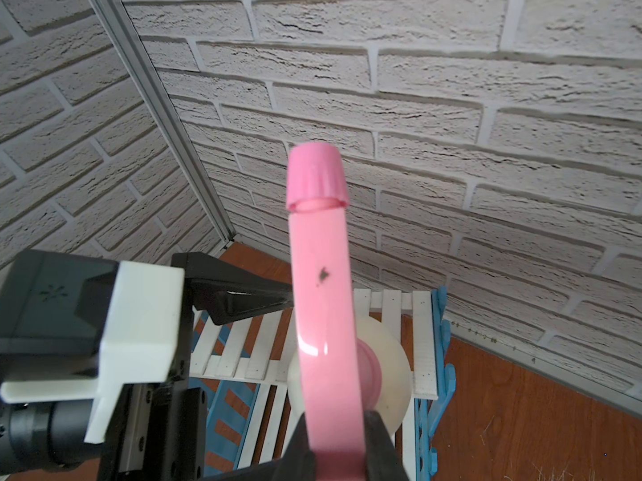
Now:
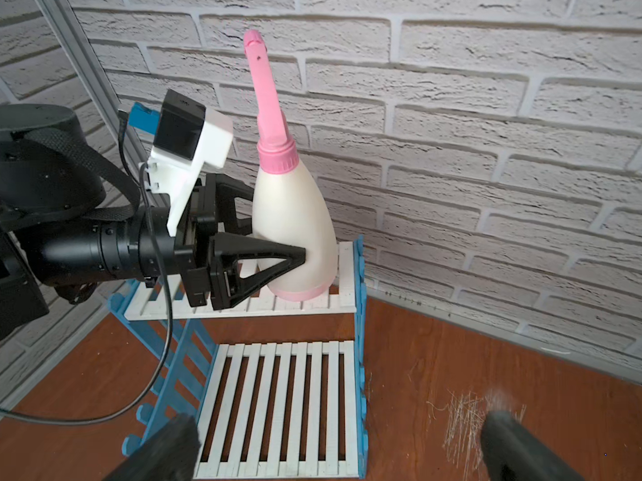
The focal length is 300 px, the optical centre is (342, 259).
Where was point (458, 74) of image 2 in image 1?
[609, 65]
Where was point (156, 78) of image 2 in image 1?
[205, 76]
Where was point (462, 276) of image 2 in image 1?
[560, 320]
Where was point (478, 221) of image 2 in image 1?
[598, 261]
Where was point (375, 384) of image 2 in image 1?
[439, 442]
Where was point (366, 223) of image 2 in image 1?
[436, 246]
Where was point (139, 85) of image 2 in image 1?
[189, 84]
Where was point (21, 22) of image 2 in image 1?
[73, 22]
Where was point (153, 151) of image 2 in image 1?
moved
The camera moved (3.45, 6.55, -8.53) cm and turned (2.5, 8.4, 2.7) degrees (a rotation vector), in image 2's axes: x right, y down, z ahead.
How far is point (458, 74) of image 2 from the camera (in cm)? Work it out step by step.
Same point in image 1: (609, 65)
Lens distortion: small, but non-square pixels can throw off triangulation
Depth ~ 37.9 cm
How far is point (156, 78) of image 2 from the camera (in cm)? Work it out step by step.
Same point in image 1: (205, 76)
Lens distortion: small, but non-square pixels can throw off triangulation
Depth ~ 56.8 cm
